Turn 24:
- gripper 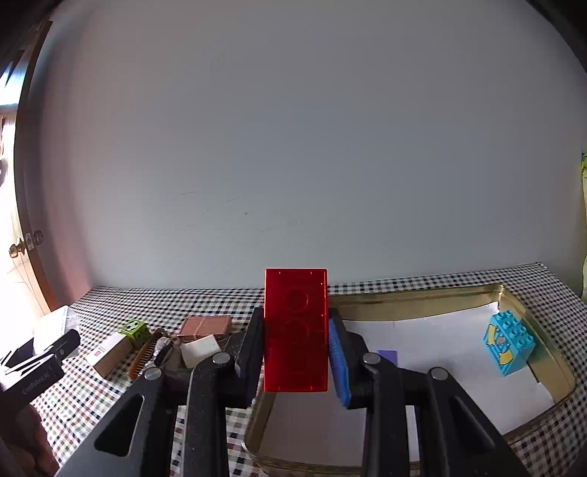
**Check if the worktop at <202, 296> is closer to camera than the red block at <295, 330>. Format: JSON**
{"result": false}

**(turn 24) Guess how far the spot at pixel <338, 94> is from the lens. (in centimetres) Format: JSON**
{"result_cm": 28.1}

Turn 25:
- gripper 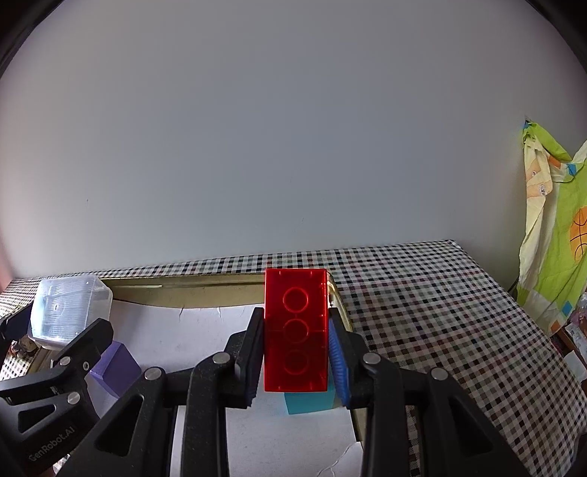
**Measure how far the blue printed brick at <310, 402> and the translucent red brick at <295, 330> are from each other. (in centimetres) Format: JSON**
{"result_cm": 5.9}

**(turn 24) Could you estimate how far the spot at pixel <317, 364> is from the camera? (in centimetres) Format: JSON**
{"result_cm": 9.9}

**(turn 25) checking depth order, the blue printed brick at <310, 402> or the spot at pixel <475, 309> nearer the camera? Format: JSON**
{"result": "blue printed brick at <310, 402>"}

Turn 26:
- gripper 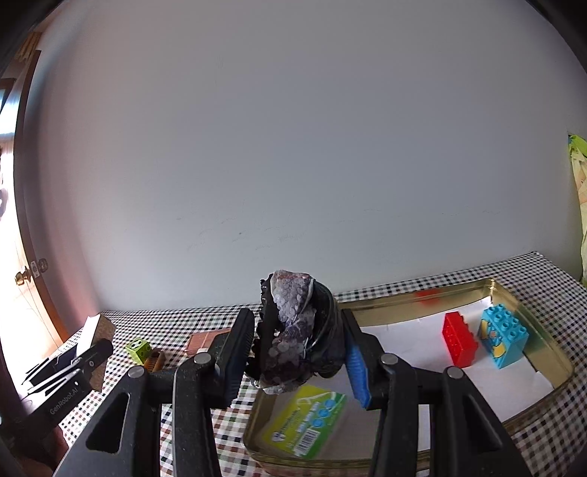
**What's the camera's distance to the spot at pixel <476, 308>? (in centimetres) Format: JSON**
{"result_cm": 22.4}

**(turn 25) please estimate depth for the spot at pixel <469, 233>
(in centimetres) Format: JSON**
{"result_cm": 35.8}

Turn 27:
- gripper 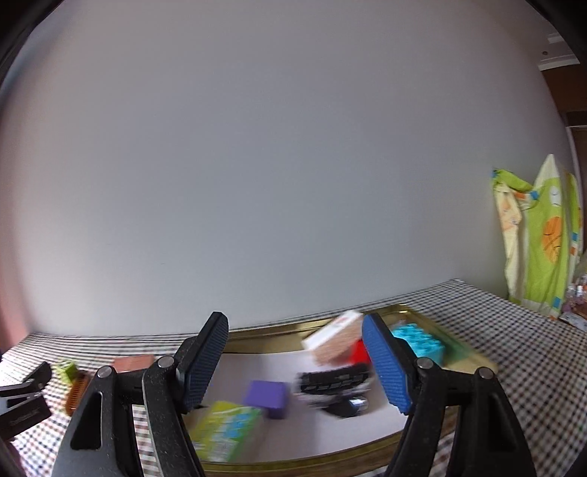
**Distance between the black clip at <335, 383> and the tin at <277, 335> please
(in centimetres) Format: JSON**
{"result_cm": 13.0}

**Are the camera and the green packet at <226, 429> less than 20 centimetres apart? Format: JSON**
{"result": true}

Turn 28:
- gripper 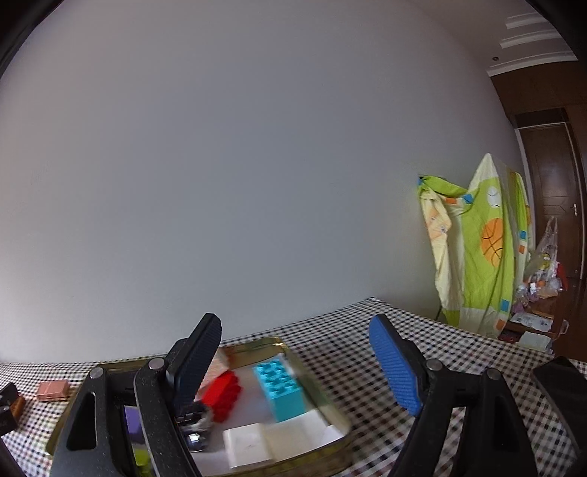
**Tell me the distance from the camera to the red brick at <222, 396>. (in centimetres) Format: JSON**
{"result_cm": 18.9}

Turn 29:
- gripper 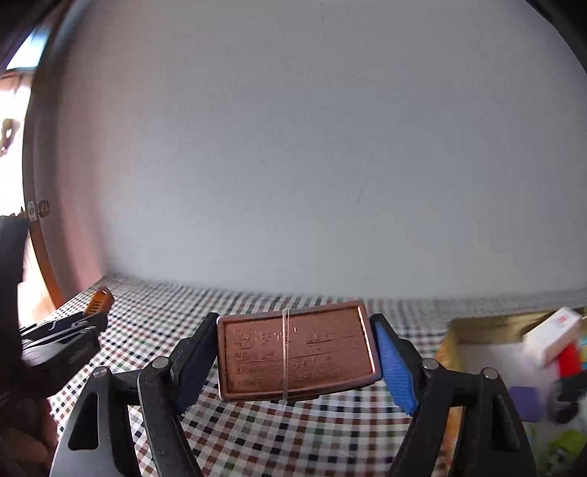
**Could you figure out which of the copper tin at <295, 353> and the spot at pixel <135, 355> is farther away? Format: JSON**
{"result": "spot at pixel <135, 355>"}

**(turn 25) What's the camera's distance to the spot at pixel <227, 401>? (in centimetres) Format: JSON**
{"result_cm": 5.9}

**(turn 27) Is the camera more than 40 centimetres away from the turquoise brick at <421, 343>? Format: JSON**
{"result": false}

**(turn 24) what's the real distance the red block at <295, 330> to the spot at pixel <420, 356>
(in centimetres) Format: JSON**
{"result_cm": 17.9}

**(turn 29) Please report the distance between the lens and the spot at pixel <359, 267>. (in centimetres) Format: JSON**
{"result_cm": 39.1}

